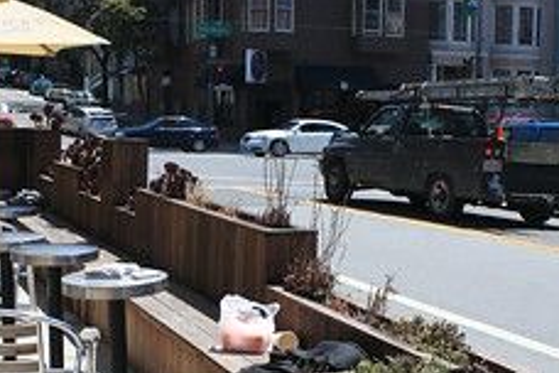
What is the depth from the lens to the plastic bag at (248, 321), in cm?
622.3
